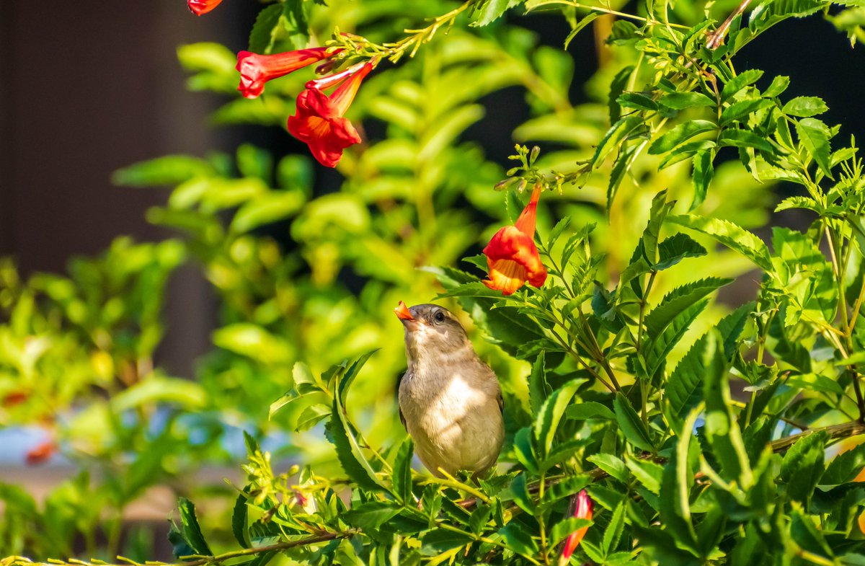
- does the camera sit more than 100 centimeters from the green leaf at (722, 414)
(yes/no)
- no
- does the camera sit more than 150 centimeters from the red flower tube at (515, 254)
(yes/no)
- no
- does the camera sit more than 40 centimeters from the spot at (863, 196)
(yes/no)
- yes
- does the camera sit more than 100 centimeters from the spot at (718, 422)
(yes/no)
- no
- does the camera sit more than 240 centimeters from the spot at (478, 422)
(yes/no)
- no
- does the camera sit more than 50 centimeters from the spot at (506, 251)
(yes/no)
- yes
